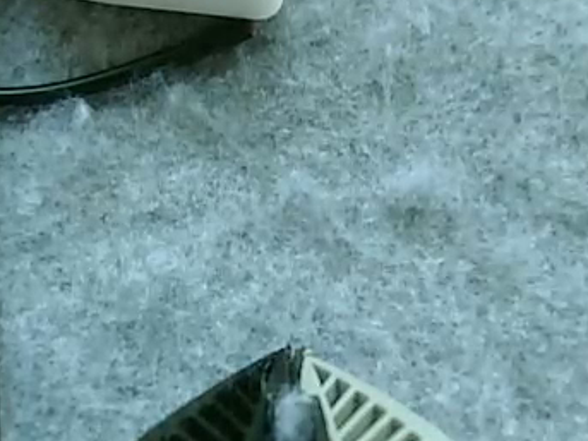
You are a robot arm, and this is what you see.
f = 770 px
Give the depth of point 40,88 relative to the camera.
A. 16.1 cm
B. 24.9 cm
A
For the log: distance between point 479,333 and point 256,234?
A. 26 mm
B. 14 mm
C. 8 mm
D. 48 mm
D
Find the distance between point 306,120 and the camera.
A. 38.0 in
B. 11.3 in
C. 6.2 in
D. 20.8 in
C
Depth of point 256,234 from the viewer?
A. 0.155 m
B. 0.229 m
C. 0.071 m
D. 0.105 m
A
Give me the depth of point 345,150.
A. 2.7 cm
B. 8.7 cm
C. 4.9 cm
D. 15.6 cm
D
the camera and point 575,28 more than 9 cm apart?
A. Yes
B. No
A
